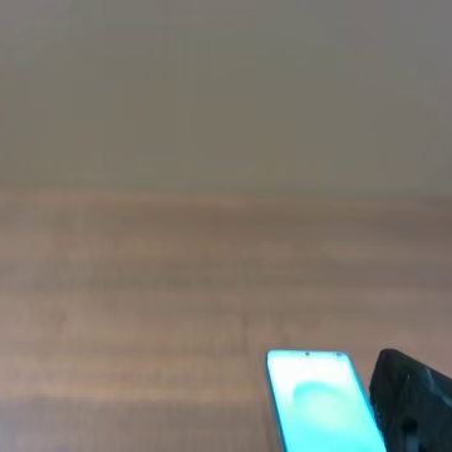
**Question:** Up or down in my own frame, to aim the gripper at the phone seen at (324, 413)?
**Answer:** Down.

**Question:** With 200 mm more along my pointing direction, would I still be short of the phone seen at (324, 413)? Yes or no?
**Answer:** No.

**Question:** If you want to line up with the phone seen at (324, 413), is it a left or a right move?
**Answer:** Right.

